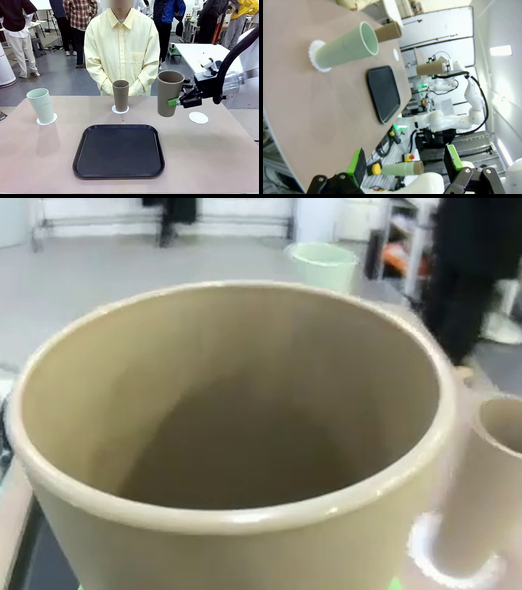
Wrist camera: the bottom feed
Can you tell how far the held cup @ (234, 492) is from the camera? Somewhere near 14 centimetres.
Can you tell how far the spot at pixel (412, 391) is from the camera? Somewhere near 10 centimetres.
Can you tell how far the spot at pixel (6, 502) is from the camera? Somewhere near 46 centimetres.
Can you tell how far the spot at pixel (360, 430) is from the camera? Somewhere near 12 centimetres.
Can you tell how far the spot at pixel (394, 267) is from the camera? Somewhere near 312 centimetres.
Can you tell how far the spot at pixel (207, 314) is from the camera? Somewhere near 12 centimetres.
